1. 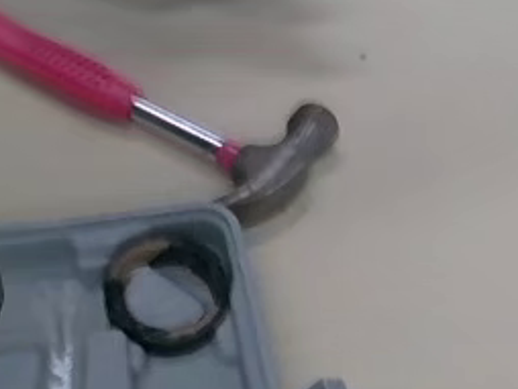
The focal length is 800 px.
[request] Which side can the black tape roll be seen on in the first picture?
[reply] left
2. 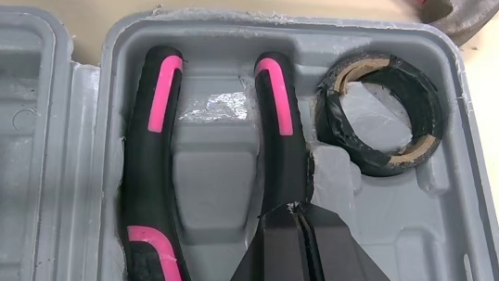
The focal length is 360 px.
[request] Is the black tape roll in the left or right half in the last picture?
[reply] right
